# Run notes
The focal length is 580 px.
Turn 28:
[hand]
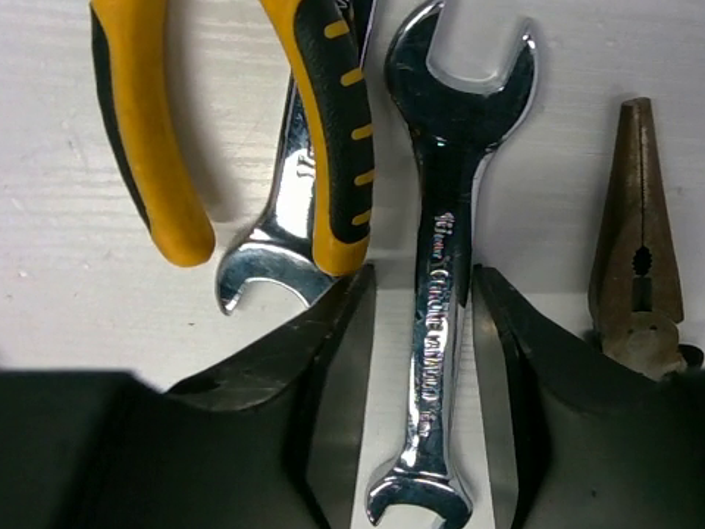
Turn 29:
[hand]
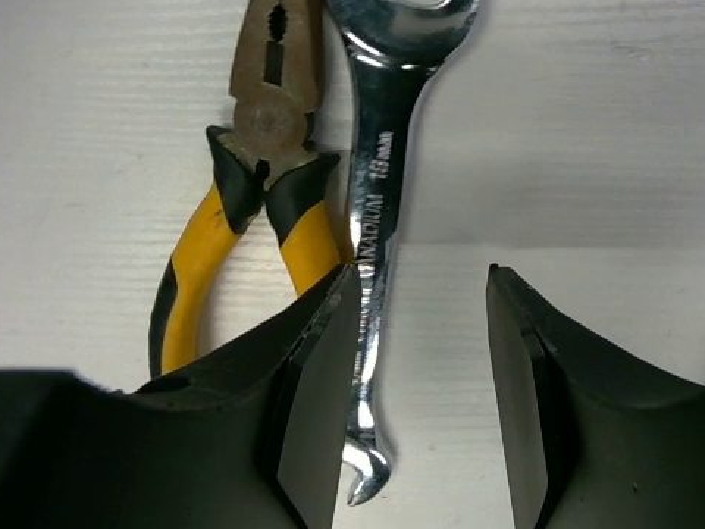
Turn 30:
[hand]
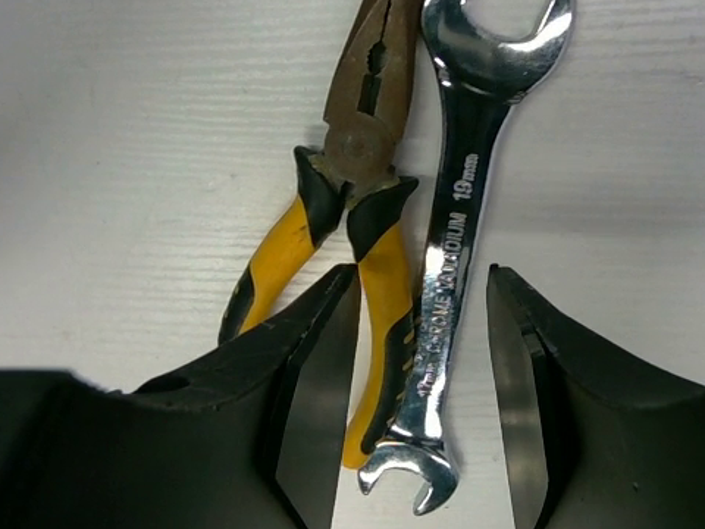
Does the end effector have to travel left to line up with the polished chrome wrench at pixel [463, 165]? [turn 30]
No.
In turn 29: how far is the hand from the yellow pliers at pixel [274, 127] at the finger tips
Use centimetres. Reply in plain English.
5.3 cm.
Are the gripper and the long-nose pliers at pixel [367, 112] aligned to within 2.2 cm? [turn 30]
No.
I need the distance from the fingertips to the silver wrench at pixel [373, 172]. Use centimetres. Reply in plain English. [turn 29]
I'd put it at 3.0 cm.
